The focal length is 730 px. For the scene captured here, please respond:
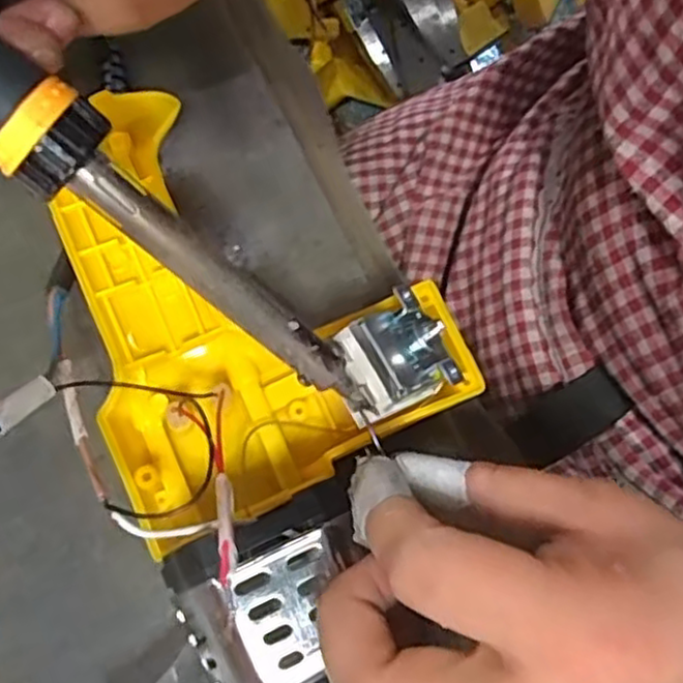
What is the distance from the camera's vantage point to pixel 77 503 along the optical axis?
0.247 m

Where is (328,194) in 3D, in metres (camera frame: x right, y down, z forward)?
(-0.005, -0.060, 0.295)

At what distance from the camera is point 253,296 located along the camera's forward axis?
190 millimetres

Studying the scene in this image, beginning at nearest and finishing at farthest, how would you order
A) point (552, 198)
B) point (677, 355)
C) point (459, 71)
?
1. point (677, 355)
2. point (552, 198)
3. point (459, 71)

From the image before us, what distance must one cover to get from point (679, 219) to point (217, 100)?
185mm

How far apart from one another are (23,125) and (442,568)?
0.433ft

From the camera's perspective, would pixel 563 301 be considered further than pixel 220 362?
Yes

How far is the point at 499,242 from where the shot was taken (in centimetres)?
36.0

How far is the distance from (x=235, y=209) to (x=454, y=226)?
160mm

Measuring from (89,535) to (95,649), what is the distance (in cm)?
3.6

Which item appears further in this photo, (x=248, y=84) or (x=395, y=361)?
(x=248, y=84)

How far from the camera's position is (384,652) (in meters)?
0.160

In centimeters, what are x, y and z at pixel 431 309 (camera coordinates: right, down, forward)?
(3.1, -1.1, 25.1)

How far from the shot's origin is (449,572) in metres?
0.159

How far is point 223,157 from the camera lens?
0.970 feet

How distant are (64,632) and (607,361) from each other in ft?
0.752

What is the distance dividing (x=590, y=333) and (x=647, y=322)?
39 millimetres

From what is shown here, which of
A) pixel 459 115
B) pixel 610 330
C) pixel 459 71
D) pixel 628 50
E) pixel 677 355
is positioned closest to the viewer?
pixel 628 50

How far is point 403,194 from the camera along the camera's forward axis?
0.408 meters

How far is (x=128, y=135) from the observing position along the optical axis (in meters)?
0.253

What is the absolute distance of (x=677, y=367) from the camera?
26.3cm

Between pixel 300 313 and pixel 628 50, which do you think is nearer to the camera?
pixel 628 50

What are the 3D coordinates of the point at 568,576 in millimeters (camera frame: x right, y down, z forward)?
(49, 51, 158)
